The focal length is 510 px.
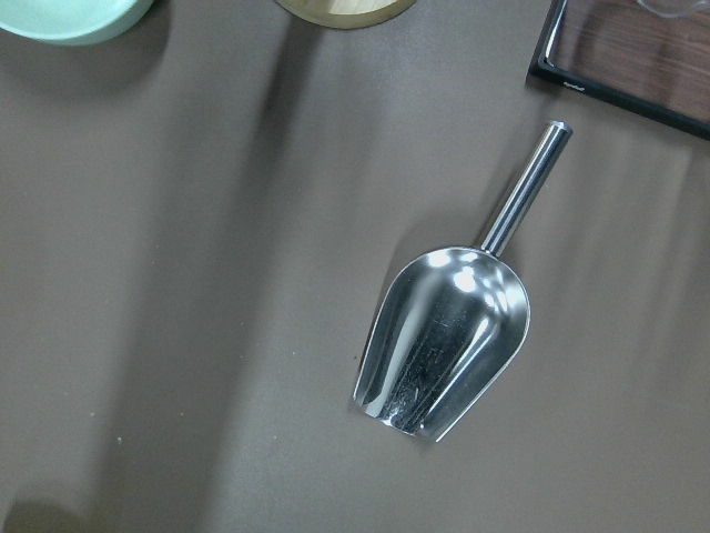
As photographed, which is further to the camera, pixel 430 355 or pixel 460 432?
pixel 460 432

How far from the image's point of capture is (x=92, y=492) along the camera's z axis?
1.237 feet

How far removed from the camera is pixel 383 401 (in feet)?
1.223

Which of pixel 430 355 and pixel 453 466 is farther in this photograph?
pixel 453 466

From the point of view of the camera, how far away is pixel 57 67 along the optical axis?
1.190 feet

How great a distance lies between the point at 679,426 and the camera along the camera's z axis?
1.291ft

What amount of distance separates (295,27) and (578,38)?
20.5 centimetres

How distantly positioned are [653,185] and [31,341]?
473mm

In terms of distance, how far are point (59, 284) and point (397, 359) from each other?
0.817 feet

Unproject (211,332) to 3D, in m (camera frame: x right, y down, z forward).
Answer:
(-0.106, 0.050, 0.376)

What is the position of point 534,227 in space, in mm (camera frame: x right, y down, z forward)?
(132, -28, 382)

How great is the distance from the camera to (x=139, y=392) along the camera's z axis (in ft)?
1.232

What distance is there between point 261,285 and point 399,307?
0.103 meters

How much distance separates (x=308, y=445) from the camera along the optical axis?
0.382 meters

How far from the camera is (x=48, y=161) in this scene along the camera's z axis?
36.5 centimetres

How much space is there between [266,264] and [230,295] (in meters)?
0.035

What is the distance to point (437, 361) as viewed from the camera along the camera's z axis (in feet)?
1.187

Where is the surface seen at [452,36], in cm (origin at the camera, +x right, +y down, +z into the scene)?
(7.0, -16.7, 37.4)

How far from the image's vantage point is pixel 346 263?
14.87 inches

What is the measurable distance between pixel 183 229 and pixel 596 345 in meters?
0.319
